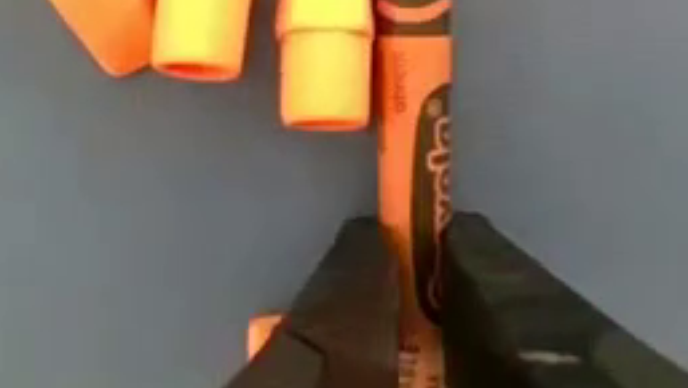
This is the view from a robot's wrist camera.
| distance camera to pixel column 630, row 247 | 4 in |
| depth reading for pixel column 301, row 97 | 4 in |
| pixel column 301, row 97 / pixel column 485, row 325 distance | 1 in |
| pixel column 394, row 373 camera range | 3 in |
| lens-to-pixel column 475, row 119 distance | 4 in |
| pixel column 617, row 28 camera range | 4 in |
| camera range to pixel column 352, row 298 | 3 in |
